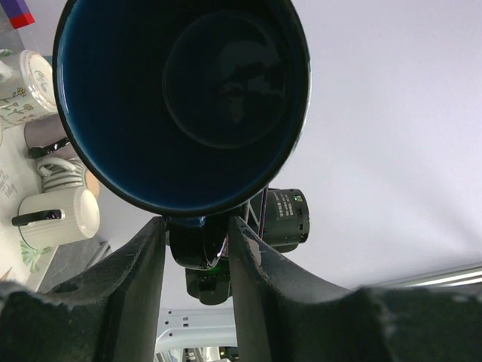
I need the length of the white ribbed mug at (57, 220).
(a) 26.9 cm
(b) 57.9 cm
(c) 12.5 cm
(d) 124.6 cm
(c) 12.5 cm
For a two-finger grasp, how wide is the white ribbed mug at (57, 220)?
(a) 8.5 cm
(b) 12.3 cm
(a) 8.5 cm
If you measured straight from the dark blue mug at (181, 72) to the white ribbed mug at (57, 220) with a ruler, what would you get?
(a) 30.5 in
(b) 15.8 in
(b) 15.8 in
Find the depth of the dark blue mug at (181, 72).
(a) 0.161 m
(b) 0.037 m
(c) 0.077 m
(a) 0.161 m
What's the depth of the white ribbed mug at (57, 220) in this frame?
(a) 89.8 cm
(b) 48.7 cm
(b) 48.7 cm
